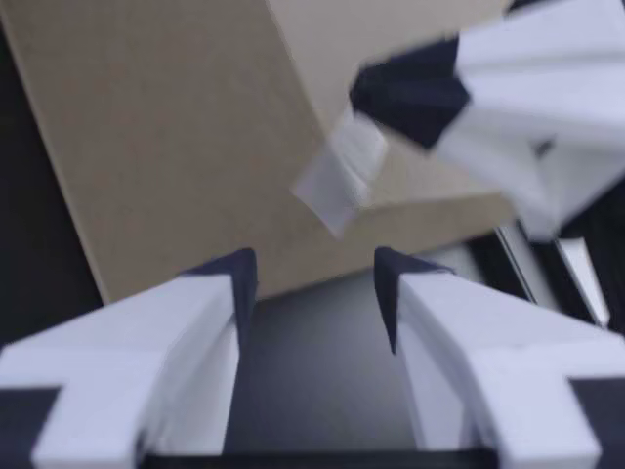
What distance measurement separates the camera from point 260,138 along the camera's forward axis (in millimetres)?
190

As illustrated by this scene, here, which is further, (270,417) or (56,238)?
(270,417)

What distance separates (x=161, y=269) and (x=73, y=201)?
5.0 cm

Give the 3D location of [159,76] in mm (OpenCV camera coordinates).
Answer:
(-58, -52, 209)

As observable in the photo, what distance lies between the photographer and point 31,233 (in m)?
0.226

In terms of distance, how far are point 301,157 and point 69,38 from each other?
111 millimetres

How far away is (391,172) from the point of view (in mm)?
199

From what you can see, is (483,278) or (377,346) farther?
(483,278)

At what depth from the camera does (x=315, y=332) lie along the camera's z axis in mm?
335

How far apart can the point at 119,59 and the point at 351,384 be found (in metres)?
0.206

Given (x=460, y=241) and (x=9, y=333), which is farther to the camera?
(x=460, y=241)

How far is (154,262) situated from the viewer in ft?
0.724

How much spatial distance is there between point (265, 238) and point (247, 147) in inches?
1.14

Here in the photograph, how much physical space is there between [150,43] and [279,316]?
0.157 metres

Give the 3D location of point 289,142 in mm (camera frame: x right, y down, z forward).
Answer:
(-13, -26, 184)

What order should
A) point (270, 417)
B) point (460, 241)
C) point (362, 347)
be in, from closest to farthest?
point (270, 417)
point (362, 347)
point (460, 241)

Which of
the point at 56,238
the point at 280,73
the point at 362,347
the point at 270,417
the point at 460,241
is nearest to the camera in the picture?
the point at 280,73

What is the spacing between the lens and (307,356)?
322 millimetres

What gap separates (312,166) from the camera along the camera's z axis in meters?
0.181

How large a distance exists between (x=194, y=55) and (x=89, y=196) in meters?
0.072

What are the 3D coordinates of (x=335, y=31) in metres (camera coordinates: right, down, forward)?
(0.001, -0.068, 0.212)

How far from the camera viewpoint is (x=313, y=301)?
0.344 metres

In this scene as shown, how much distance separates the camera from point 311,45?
0.639 ft
